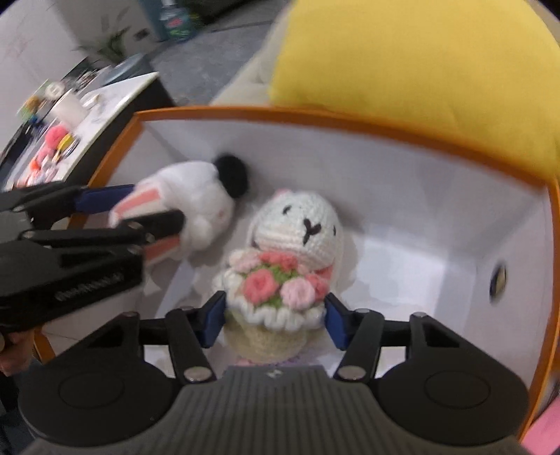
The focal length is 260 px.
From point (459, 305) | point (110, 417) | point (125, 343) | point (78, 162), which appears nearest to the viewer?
point (110, 417)

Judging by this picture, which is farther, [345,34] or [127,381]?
[345,34]

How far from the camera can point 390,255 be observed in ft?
0.669

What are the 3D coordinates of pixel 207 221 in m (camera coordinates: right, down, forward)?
(-0.060, -0.016, 0.195)

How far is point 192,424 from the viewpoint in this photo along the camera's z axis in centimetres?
3.9

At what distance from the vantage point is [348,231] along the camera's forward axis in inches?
8.73

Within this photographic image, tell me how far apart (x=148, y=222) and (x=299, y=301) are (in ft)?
0.340

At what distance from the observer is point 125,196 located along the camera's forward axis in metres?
0.171

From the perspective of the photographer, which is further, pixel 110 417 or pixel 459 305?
pixel 459 305

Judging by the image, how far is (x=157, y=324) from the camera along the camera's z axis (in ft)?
0.273

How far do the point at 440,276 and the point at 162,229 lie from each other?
0.213 metres

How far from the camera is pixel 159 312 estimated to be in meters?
0.218

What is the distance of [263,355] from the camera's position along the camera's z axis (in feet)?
0.388

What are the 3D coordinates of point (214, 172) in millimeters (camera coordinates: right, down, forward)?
(-57, -57, 202)

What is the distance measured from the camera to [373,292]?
0.194m

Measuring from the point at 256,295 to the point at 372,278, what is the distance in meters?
0.115
